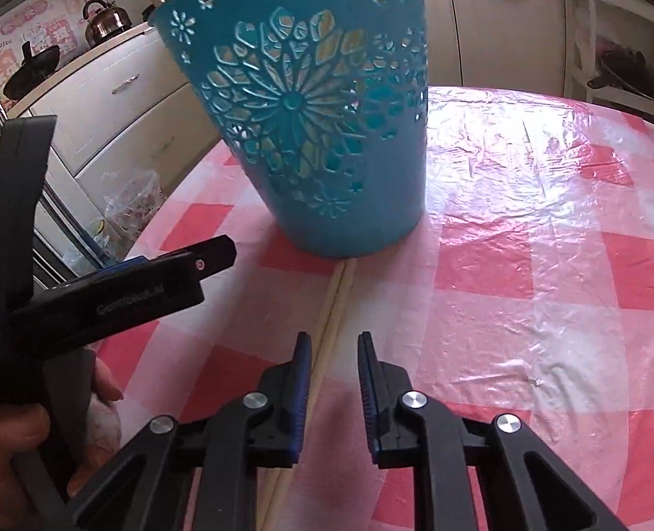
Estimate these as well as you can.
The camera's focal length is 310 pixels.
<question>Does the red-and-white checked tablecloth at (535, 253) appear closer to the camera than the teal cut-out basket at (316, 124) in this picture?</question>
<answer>No</answer>
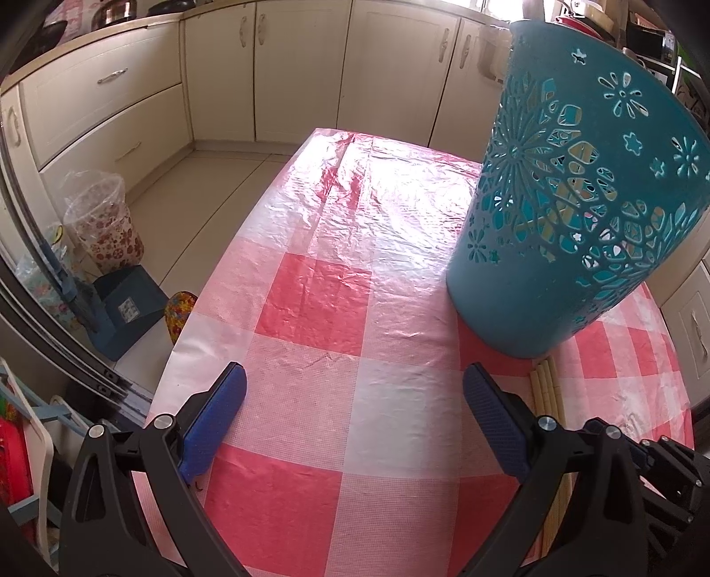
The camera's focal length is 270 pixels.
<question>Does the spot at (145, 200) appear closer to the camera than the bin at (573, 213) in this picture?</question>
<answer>No</answer>
